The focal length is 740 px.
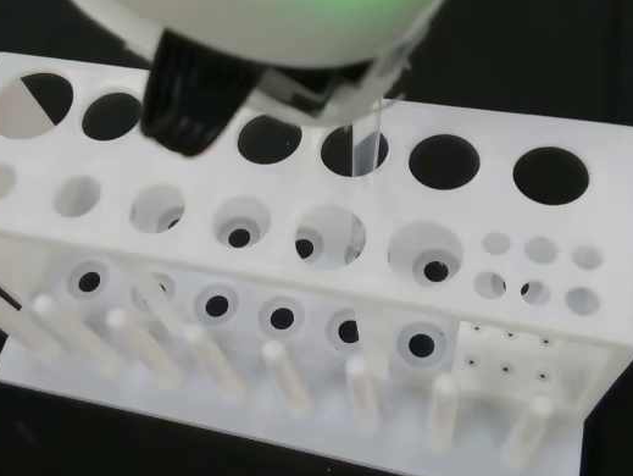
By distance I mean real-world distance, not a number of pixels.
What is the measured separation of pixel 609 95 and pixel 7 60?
0.255 m

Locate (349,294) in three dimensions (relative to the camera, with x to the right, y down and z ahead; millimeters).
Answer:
(10, 17, 221)

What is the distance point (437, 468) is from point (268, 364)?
0.270 ft

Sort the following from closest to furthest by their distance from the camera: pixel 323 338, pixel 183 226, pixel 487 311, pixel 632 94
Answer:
1. pixel 487 311
2. pixel 183 226
3. pixel 323 338
4. pixel 632 94

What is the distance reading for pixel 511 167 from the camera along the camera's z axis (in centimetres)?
23.2

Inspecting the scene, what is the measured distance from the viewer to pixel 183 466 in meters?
0.288

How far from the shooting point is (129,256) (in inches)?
9.38

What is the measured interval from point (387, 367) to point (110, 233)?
0.114 m

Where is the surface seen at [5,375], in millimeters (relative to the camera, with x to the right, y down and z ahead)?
(-130, 58, 312)

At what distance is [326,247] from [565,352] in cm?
10.4

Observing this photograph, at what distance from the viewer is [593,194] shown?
0.225 metres

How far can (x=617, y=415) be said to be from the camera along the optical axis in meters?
0.279

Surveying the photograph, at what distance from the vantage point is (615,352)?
0.699 feet

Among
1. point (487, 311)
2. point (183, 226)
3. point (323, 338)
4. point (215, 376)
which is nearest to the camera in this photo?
point (487, 311)

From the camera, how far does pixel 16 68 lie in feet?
0.901

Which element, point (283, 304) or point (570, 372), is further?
point (283, 304)

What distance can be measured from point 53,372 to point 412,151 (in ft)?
0.582

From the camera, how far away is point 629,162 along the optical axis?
0.748ft

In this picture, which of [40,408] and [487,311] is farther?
[40,408]

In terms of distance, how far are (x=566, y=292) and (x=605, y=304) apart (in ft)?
0.034

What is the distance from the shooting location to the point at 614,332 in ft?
0.676

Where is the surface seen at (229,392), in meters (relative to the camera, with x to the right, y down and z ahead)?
(-0.033, 0.060, 0.288)

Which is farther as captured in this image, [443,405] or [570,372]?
[570,372]
